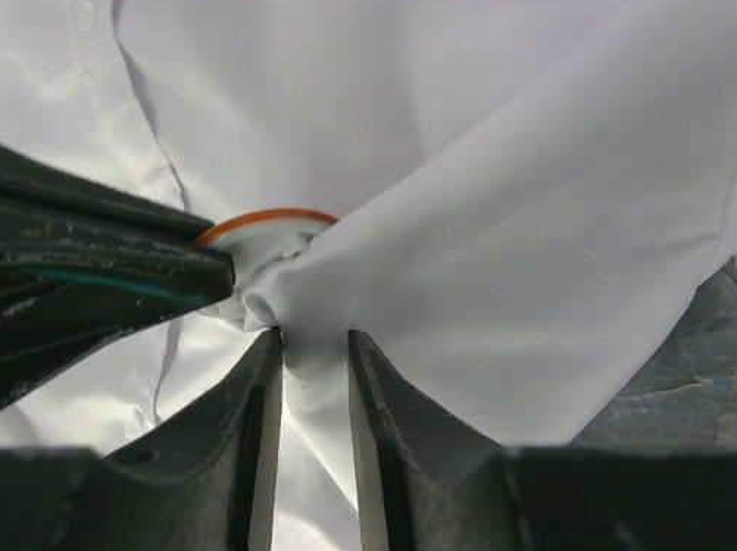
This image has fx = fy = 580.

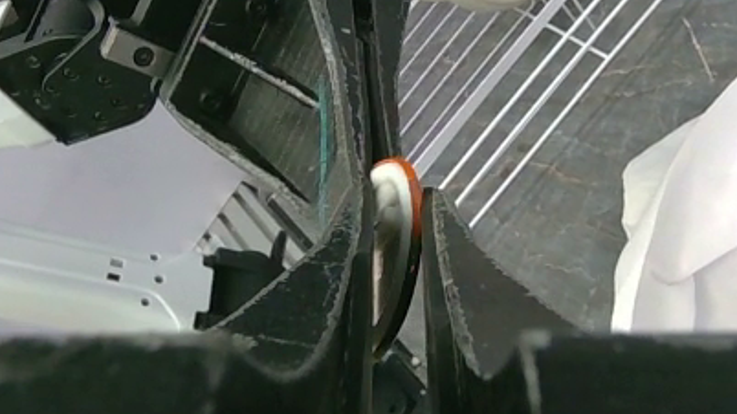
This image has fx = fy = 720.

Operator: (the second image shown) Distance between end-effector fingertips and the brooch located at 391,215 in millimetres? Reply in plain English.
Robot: I estimate 3 millimeters.
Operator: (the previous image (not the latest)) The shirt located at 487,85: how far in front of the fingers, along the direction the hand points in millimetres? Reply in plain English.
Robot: I'd say 51 millimeters.
